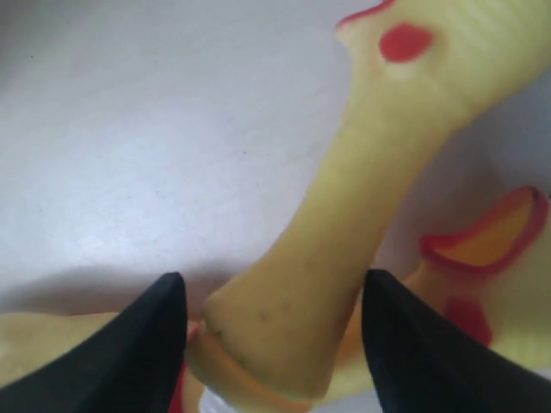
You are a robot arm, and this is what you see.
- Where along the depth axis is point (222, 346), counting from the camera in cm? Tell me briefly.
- 10.1 centimetres.
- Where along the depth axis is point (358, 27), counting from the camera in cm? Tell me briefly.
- 13.2 centimetres.
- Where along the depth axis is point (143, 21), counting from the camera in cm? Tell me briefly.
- 17.0 centimetres.
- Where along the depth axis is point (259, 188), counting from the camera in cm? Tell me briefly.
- 17.1 centimetres.
